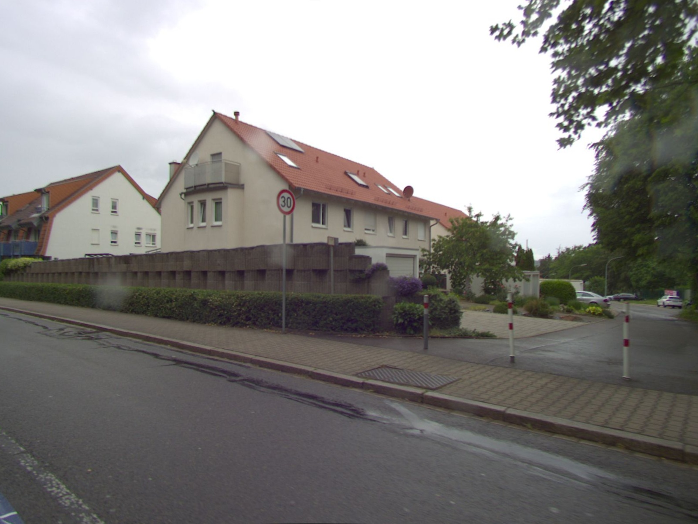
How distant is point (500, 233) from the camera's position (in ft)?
87.7

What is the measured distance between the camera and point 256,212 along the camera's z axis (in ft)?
71.5

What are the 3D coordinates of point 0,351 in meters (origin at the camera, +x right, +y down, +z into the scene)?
(-6.60, 1.65, 7.79)

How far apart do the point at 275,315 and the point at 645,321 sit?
7.10 metres

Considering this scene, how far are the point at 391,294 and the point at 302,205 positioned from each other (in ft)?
40.8

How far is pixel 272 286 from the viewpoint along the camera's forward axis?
11208 mm

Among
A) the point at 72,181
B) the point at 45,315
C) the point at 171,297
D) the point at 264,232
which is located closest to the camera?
the point at 171,297

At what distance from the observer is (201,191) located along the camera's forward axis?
22.2 m

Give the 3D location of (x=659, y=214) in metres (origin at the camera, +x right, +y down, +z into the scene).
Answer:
(15.21, -2.29, 22.55)

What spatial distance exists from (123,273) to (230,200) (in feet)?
21.7

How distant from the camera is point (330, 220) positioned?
77.5 ft

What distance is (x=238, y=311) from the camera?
10767mm

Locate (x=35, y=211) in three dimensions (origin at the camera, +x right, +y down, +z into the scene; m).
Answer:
(-29.39, -4.61, 38.76)

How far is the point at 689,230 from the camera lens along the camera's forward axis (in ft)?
75.6

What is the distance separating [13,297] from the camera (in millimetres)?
23266

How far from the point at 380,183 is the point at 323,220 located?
11.3 m

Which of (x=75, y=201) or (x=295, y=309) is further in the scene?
(x=75, y=201)

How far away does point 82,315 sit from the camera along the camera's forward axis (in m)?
14.5

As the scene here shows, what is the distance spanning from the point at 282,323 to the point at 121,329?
4.32m

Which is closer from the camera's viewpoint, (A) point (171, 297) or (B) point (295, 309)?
(B) point (295, 309)

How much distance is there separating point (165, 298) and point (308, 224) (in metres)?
10.2

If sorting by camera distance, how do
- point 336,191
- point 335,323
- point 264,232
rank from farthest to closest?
point 336,191
point 264,232
point 335,323

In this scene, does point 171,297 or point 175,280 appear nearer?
point 171,297
